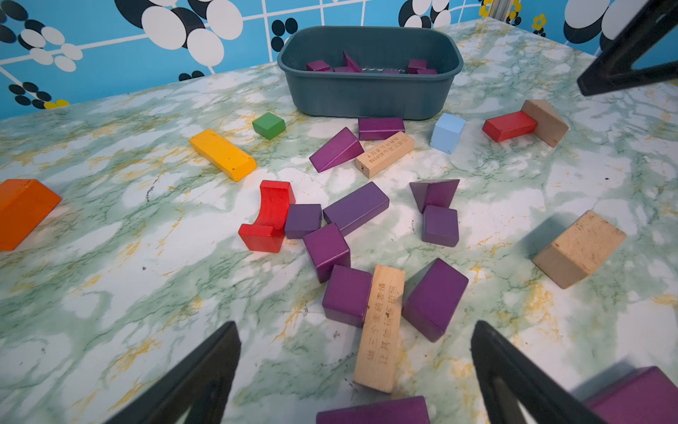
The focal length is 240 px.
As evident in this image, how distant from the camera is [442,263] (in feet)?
0.653

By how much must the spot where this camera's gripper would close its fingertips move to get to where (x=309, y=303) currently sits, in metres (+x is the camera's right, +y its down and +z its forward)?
(-0.033, 0.028, 0.093)

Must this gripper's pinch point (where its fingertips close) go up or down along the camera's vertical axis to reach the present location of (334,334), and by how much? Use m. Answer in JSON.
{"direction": "down", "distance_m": 0.044}

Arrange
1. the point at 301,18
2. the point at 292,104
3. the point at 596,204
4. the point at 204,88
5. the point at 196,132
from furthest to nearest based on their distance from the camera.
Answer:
1. the point at 301,18
2. the point at 204,88
3. the point at 292,104
4. the point at 196,132
5. the point at 596,204

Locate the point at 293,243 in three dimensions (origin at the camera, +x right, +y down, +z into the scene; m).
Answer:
(-0.053, 0.039, 0.222)

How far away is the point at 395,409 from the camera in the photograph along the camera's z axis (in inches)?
5.06

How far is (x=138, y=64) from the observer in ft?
1.278

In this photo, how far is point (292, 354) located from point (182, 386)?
0.115 metres

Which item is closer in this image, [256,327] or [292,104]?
[256,327]

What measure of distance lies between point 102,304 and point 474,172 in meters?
0.370

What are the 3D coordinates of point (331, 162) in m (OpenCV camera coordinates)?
(-0.022, -0.040, 0.278)

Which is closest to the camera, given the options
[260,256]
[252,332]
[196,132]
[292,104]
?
[252,332]

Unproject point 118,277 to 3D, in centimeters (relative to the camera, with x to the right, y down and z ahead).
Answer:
(-19.8, 6.3, 20.2)

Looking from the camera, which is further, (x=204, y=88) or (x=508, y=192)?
(x=204, y=88)

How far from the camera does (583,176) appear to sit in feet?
0.891

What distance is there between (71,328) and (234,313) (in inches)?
4.71

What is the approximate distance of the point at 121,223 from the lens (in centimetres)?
23.7

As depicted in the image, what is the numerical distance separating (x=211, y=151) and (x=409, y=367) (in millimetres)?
284

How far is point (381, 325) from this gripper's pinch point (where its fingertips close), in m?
0.081

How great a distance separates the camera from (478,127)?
1.087 feet

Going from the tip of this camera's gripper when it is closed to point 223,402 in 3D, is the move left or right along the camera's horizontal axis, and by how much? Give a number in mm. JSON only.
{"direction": "left", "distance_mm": 47}

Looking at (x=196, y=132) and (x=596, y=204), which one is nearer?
(x=596, y=204)

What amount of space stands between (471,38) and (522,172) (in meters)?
0.411

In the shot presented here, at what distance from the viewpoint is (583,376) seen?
0.159 metres

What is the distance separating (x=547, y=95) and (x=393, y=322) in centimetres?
43.1

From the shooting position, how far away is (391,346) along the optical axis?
15.9cm

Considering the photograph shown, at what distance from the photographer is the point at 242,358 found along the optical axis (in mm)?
167
